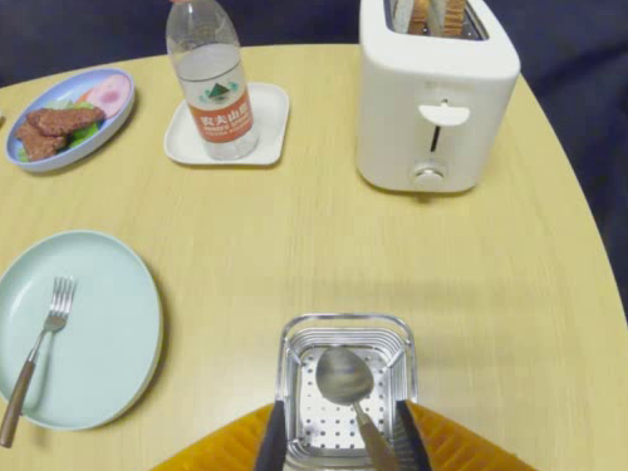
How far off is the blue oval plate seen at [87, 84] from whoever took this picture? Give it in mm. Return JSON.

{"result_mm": 479}

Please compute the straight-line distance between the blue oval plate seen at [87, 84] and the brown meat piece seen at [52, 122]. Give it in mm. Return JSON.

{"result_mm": 113}

